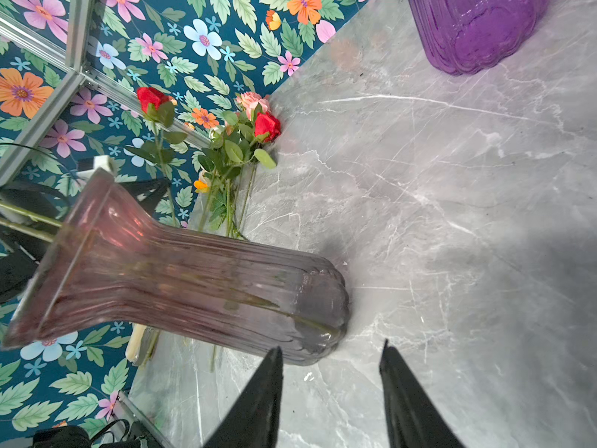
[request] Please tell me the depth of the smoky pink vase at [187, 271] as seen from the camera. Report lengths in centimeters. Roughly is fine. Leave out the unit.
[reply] 18
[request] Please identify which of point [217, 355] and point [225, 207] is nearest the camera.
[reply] point [217, 355]
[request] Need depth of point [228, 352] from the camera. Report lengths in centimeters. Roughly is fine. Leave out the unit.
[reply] 39
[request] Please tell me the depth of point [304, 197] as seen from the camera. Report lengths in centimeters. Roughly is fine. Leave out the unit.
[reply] 38
